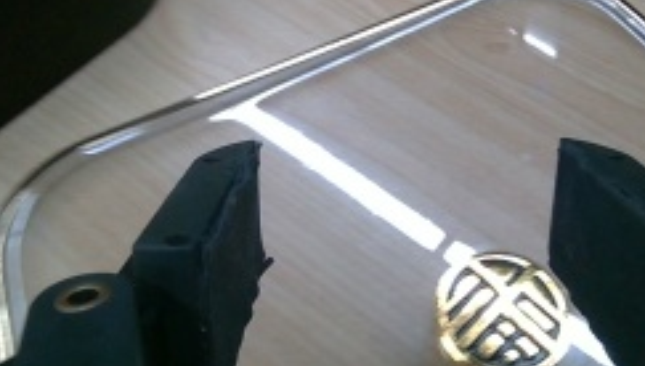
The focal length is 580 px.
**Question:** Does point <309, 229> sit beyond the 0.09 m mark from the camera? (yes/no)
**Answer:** Yes

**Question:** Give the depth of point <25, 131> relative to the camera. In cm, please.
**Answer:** 22.5 cm

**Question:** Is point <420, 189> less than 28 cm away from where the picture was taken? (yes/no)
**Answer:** Yes

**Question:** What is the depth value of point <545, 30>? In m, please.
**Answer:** 0.224 m

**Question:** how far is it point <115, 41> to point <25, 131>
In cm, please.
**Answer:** 5.1 cm

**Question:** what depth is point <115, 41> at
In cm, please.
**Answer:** 24.4 cm

